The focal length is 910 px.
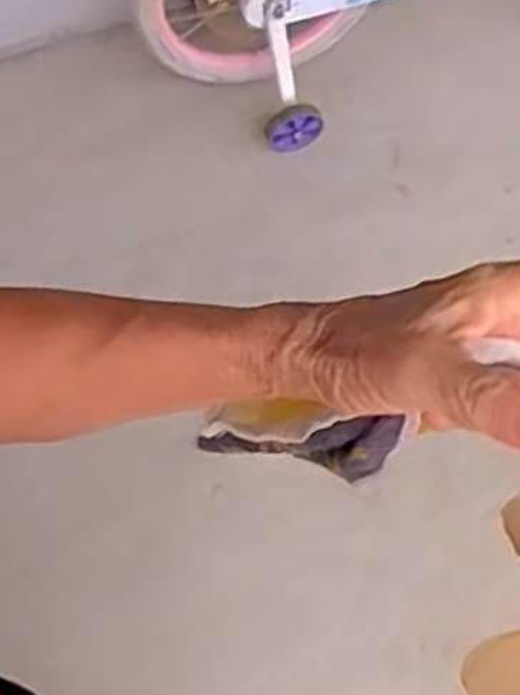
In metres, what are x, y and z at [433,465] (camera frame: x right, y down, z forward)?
(0.249, 0.166, 1.278)

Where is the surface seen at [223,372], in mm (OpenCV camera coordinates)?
(-13, 9, 351)

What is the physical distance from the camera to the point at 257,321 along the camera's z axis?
340mm

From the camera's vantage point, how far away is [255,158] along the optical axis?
164.7cm

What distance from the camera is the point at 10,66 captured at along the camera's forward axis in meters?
1.67

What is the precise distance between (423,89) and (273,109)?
0.895 feet

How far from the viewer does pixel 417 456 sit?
50.56 inches

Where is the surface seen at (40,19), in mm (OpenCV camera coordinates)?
(-381, -579, 1623)

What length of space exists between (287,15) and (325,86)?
185mm

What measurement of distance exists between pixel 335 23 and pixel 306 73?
0.10 metres

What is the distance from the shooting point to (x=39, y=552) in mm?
1329

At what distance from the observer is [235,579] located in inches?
51.54

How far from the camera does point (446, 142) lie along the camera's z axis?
5.173 feet

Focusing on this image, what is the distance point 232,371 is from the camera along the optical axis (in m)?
0.35

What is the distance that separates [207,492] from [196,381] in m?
0.99

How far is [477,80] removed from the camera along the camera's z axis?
60.95 inches

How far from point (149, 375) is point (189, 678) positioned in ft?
3.34
